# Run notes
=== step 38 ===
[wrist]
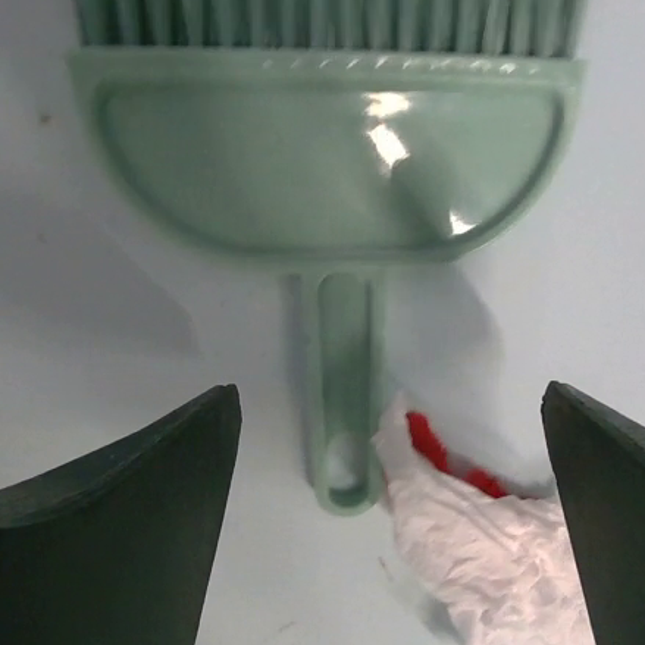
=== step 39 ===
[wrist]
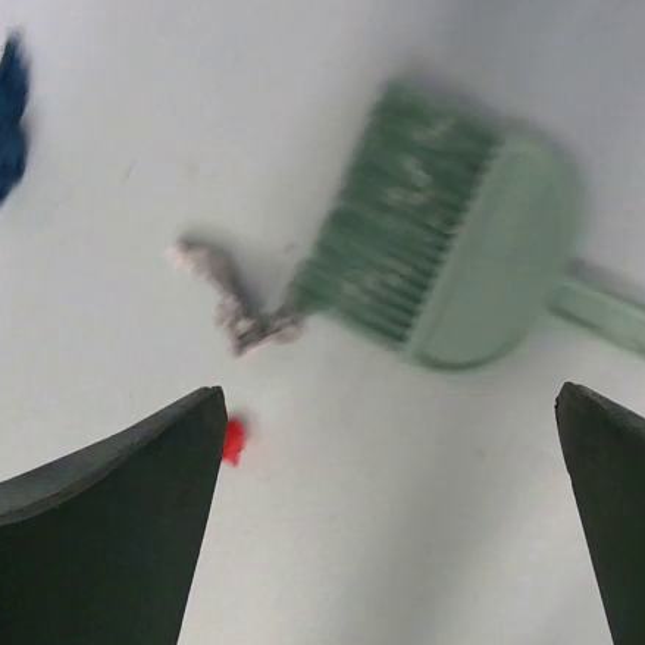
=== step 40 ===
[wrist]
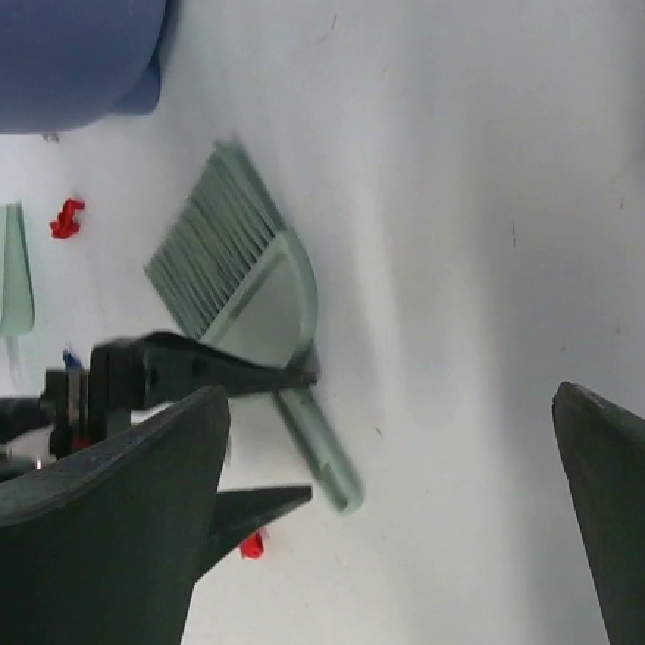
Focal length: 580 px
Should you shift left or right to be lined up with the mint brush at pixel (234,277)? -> left
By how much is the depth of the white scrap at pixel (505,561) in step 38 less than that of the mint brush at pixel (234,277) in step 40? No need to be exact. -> 15cm
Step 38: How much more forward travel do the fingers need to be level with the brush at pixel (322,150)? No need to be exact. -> around 5cm
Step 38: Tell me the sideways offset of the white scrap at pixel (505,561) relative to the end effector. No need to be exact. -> 3cm to the right
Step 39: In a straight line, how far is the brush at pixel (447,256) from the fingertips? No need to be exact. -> around 14cm
